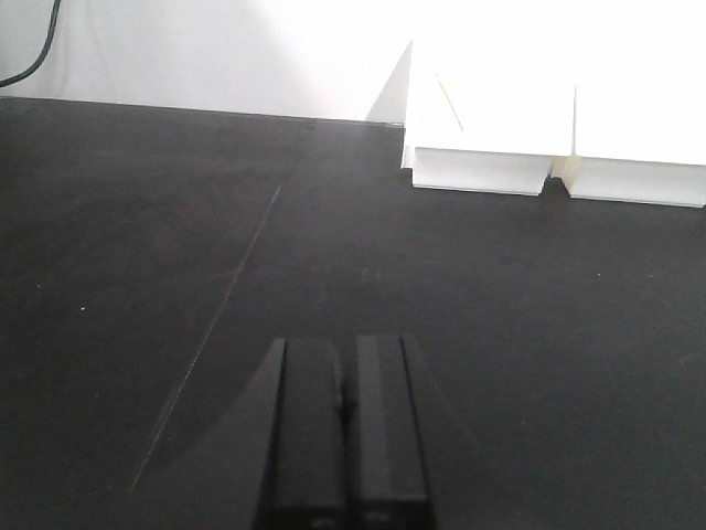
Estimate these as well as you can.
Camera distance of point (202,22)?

715 millimetres

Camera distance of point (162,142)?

651 millimetres

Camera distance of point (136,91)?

769 millimetres

